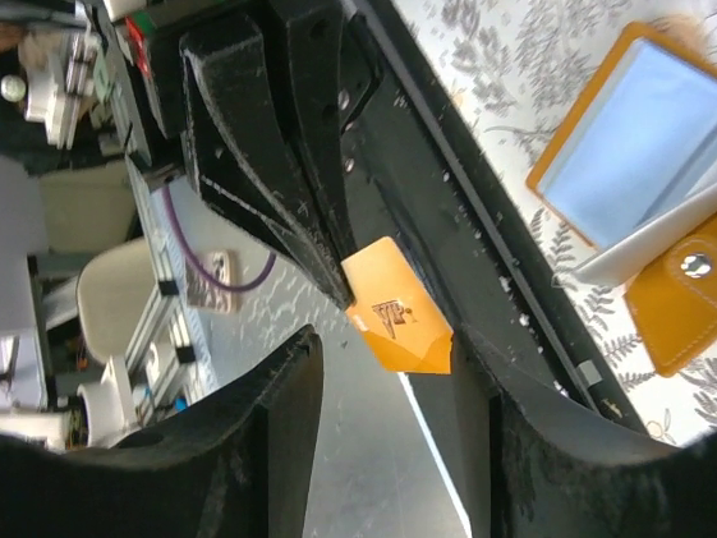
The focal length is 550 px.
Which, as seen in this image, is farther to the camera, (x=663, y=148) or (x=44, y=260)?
(x=44, y=260)

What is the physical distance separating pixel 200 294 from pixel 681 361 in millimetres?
620

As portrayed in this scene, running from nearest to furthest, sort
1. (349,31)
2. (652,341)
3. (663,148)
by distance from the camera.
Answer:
(652,341)
(663,148)
(349,31)

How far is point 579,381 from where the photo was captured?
12.46 inches

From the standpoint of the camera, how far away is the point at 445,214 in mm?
386

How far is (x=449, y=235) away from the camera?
384 mm

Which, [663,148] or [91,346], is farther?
[91,346]

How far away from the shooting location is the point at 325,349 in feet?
1.672

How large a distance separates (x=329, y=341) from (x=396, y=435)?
11.0cm

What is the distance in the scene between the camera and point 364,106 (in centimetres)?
44.8

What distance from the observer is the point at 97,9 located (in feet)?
0.642

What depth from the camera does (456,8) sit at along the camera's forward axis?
36.6 centimetres

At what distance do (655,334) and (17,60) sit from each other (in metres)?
1.529

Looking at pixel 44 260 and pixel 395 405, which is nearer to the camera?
pixel 395 405

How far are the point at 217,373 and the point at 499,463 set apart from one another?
670 millimetres

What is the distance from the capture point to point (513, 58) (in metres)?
0.333

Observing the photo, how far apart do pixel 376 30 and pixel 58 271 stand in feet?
7.088

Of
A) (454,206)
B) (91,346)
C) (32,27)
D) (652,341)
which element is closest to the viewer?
(652,341)

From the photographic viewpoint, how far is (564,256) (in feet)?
1.026

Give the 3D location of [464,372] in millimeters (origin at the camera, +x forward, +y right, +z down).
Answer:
(120, 23, 23)

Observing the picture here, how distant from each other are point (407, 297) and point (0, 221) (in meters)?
2.348

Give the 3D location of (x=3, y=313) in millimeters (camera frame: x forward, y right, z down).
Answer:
(2097, -1302, 164)

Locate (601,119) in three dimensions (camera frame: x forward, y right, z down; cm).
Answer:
(27.8, 12.6, -7.8)
